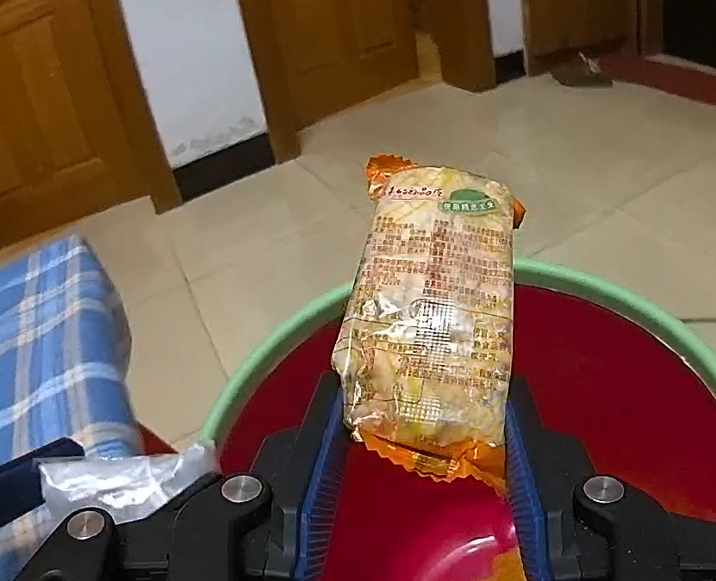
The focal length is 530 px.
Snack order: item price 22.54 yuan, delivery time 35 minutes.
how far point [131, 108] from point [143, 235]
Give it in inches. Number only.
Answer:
15.7
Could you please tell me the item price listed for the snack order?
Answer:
The listed item price is 22.54 yuan.
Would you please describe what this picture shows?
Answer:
A gripper with black and blue jaws holds a wrapped food packet above a red, green-rimmed round surface or container, in a room with a tiled floor and wooden doors.
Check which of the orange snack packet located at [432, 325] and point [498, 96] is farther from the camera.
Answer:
point [498, 96]
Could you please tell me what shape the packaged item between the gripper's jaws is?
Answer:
It is roughly rectangular, like a rounded block.
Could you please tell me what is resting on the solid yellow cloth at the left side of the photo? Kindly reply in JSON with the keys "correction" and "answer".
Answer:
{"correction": "The cloth at the left is not solid yellow; it is a blue plaid with white and tan stripes.", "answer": "A piece of crumpled, clear or whitish plastic appears at its lower edge."}
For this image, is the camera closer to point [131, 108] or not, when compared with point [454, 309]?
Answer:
no
